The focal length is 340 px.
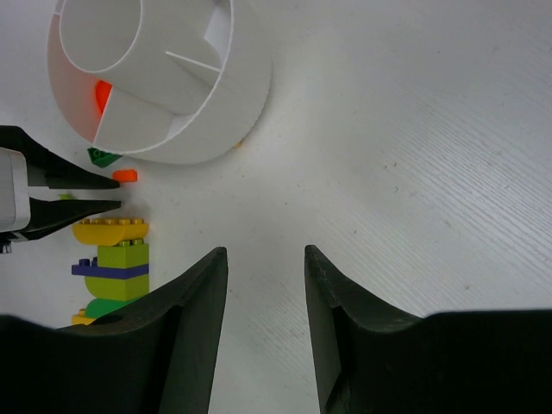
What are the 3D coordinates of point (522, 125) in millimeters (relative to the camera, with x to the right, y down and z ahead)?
(167, -57, 230)

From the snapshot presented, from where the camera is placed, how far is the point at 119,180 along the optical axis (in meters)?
0.332

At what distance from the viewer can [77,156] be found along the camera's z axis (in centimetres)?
35.5

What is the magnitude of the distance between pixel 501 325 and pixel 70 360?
0.049 m

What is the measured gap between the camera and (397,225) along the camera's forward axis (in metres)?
0.255

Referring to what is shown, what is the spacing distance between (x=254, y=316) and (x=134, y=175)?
176mm

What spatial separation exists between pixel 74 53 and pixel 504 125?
0.934 ft

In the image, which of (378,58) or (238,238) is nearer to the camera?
(378,58)

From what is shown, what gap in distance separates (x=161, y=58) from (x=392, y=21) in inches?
6.83

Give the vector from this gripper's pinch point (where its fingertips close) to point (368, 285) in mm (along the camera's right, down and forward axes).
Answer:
(75, 39, 113)

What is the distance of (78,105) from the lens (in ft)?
0.777

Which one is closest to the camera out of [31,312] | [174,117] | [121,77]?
[121,77]

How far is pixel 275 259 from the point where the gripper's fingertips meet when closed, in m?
0.139

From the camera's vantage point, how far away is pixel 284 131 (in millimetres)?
283

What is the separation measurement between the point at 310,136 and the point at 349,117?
0.112ft

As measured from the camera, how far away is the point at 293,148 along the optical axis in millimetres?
281

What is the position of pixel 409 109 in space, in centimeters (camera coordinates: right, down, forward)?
(9.8, -7.5, 25.3)

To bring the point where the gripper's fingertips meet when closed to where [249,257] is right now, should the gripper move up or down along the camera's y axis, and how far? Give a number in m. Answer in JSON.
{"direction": "down", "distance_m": 0.022}

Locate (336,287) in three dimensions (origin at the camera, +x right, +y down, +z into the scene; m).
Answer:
(0.017, 0.022, 0.096)

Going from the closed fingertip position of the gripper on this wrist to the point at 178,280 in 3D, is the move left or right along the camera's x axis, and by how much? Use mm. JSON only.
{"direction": "left", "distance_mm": 25}

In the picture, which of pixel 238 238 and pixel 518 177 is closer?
pixel 518 177

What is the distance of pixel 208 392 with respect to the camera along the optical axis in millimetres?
106

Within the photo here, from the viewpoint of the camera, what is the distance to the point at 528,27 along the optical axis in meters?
0.229

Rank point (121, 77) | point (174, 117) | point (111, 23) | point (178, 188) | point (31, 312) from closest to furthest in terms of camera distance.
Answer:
point (121, 77) < point (111, 23) < point (174, 117) < point (178, 188) < point (31, 312)

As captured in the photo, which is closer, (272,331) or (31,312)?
(272,331)

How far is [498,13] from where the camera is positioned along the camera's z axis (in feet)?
0.768

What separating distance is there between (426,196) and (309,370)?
166 mm
